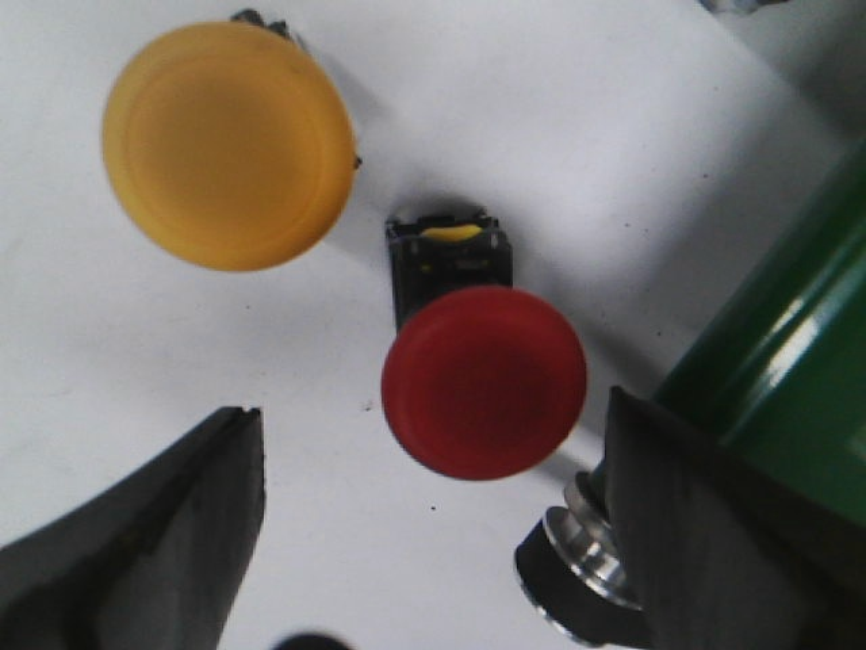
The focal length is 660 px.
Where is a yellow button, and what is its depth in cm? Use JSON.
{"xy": [230, 145], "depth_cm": 10.2}
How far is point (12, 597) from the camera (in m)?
0.061
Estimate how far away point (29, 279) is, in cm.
18.1
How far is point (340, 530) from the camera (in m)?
0.218
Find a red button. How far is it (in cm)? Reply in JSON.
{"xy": [485, 369], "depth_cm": 12.0}
